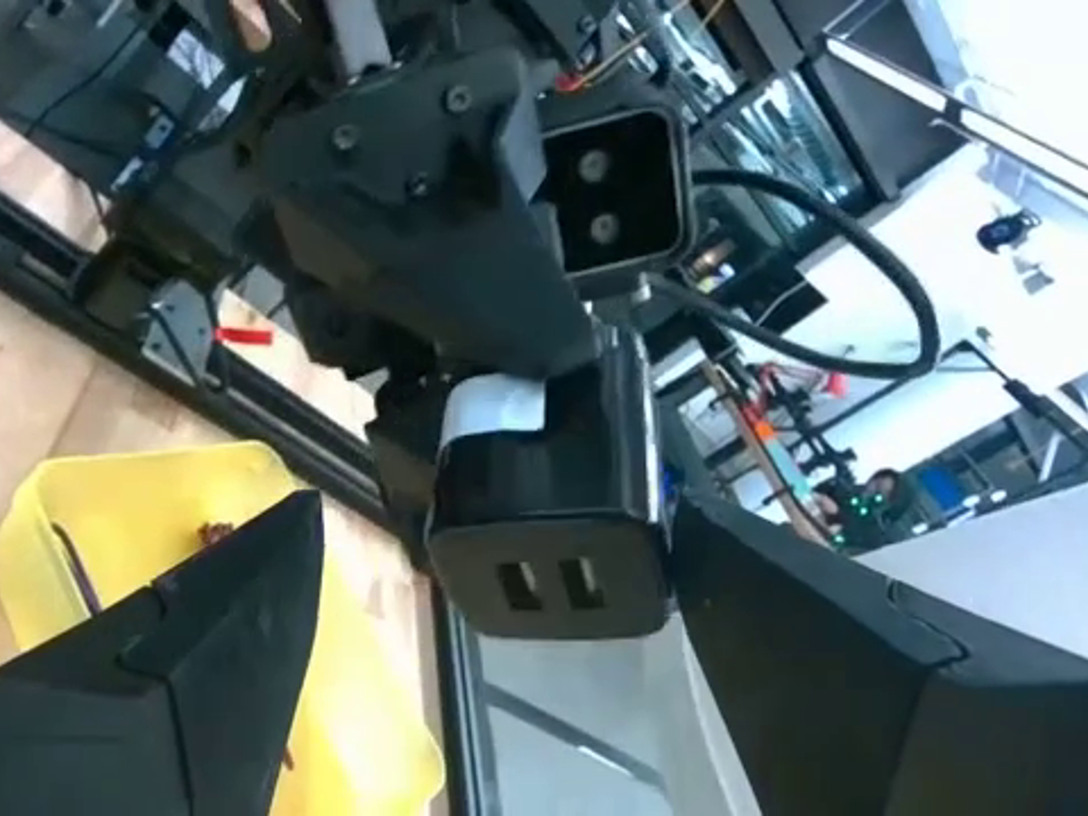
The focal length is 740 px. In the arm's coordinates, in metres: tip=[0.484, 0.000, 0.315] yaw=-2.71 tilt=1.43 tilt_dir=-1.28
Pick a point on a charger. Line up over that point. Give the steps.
Charger: at (549, 545)
Spot straight below the gripper: (513, 529)
Error right in the picture ~ -0.002 m
Error up in the picture ~ -0.010 m
Picture right, in the arm's axes = (cos(yaw), sin(yaw)) = (cos(-2.71), sin(-2.71)) = (-0.908, -0.418)
Picture up, in the arm's axes = (-sin(yaw), cos(yaw)) = (0.418, -0.908)
Move = error right * picture right + error up * picture up = -0.002 * (-0.908, -0.418) + (-0.010) * (0.418, -0.908) = (-0.002, 0.010) m
New position = tip + move = (0.484, 0.000) + (-0.002, 0.010) = (0.482, 0.010) m
Distance to move = sqrt((-0.002)**2 + 0.010**2) = 0.010 m
Lined up before the move (within 0.02 m)? 0.010 < 0.02, so yes
